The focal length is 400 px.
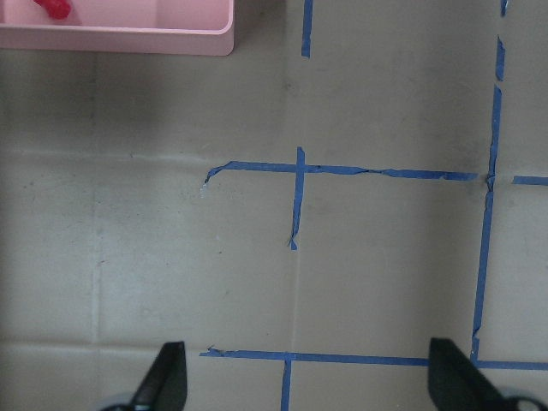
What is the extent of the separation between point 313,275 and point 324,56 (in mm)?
271

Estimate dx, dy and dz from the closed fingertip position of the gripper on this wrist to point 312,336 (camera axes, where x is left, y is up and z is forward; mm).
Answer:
(-32, -112, 348)

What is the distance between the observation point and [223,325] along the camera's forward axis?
50.5 centimetres

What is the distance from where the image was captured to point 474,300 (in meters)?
0.506

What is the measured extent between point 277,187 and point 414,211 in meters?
0.174

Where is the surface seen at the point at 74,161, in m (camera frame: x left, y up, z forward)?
(0.252, 0.051, 0.486)

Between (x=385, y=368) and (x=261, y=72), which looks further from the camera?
(x=385, y=368)

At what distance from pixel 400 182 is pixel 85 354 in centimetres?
45.6

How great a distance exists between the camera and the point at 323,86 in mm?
483

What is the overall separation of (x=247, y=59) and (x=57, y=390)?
1.599 feet

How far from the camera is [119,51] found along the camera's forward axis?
0.472 m

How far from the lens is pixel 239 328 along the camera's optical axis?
506 millimetres

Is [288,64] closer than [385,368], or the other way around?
[288,64]

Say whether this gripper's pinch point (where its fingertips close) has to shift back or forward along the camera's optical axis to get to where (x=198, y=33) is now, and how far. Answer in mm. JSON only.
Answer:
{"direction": "forward", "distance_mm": 215}

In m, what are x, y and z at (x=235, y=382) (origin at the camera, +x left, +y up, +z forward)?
(0.057, -0.232, 0.511)

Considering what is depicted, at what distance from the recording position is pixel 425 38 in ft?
1.574

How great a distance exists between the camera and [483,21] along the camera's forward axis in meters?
0.479

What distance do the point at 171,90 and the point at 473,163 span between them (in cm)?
38.4

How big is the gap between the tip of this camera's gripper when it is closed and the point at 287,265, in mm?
341

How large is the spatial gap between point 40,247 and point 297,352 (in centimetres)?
35.1

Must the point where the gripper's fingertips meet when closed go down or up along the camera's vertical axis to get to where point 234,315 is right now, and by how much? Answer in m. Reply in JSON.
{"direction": "down", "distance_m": 0.084}

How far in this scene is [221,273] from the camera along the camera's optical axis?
500 millimetres

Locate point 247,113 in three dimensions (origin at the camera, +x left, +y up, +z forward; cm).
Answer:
(3.8, 11.0, 48.5)

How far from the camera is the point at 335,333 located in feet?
1.666
